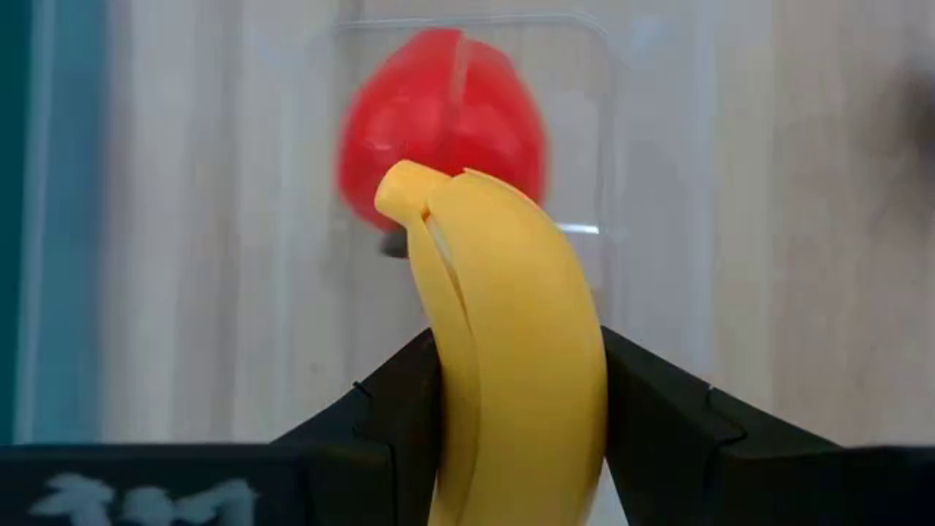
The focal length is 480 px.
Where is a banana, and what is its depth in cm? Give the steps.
Location: (501, 284)
Opposite edges: (439, 351), (597, 324)
Size in pixels = sqrt((597 - 439)^2 + (351 - 324)^2) = 160 px
Actual size ≈ 2.8 cm
Distance from the camera = focal length * actual size / size in pixels = 480 * 2.8 / 160 = 8.4 cm
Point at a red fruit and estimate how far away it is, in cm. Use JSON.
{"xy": [443, 111], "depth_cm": 11.0}
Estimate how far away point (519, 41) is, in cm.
16.5
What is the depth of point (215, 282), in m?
0.175
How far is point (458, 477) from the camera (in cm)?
8.1
